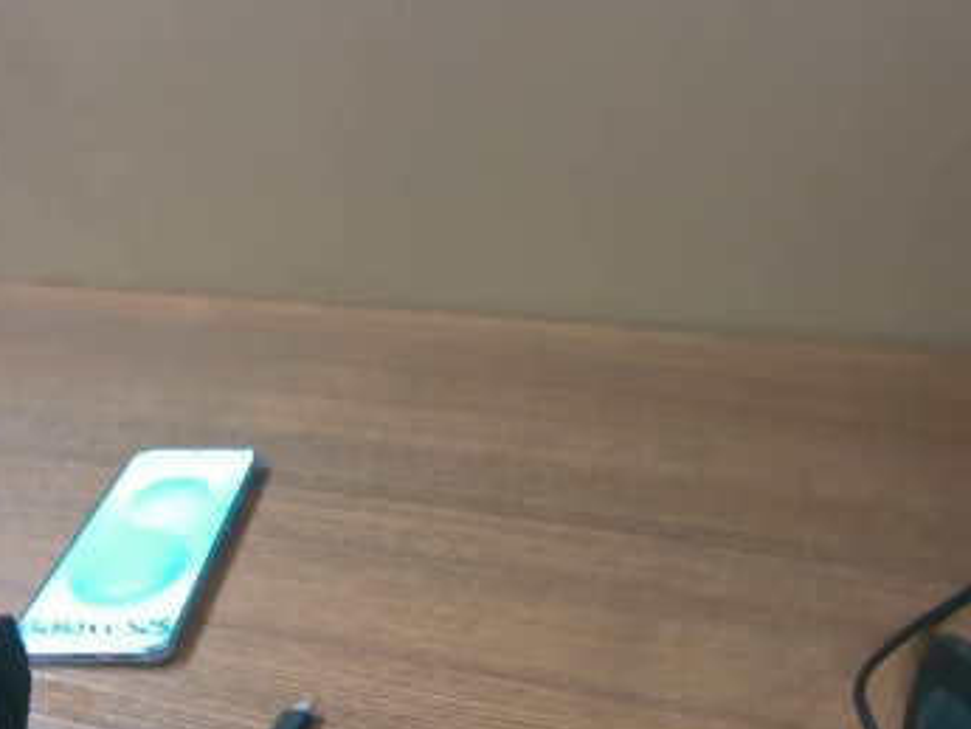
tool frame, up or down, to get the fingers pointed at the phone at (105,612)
down
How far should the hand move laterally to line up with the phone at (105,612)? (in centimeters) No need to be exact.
15 cm left
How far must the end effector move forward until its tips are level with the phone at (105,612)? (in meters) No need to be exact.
0.22 m
